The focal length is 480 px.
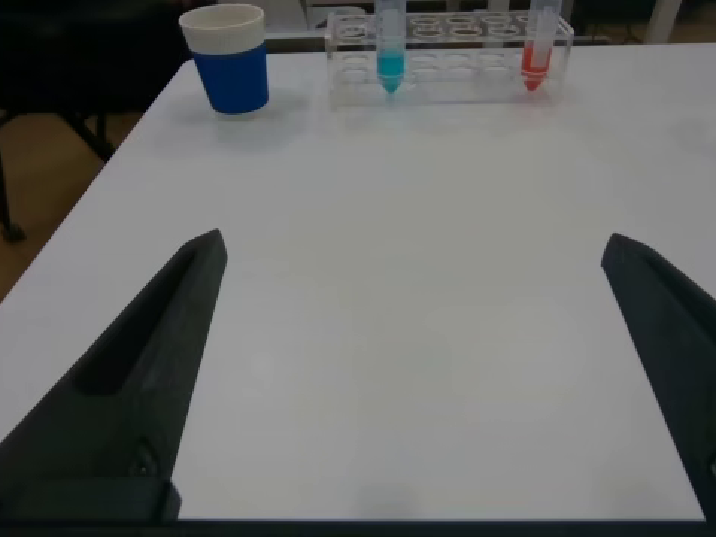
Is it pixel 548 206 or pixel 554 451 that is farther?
pixel 548 206

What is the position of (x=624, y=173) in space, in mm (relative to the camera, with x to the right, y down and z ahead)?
(223, -79, 393)

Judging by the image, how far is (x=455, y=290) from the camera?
0.306 meters

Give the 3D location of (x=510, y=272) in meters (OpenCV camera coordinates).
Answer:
(0.102, 0.002, 0.316)

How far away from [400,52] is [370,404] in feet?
1.173

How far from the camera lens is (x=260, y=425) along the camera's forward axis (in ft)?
0.807

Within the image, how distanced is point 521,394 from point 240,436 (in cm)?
14.5

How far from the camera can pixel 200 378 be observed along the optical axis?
268 millimetres

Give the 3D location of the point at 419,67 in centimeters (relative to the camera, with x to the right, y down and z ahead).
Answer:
(6.5, -20.9, 49.9)

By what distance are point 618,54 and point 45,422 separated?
692mm

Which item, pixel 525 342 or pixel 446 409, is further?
pixel 525 342

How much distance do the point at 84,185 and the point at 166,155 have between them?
1547 millimetres

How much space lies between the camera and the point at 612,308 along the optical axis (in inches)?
11.32

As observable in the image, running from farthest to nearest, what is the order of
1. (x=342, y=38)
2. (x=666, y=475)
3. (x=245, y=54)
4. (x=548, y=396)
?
(x=342, y=38) > (x=245, y=54) > (x=548, y=396) > (x=666, y=475)

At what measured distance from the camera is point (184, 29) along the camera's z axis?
436 mm

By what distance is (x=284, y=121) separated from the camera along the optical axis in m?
0.486

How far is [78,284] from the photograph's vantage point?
329 millimetres

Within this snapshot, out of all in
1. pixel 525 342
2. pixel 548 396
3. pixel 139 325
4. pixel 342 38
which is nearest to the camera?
pixel 139 325

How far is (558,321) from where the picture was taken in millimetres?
283

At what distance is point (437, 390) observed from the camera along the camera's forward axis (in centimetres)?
25.4

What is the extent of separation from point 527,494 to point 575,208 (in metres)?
0.228

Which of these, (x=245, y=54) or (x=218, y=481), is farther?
(x=245, y=54)

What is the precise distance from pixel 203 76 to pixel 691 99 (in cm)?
49.8
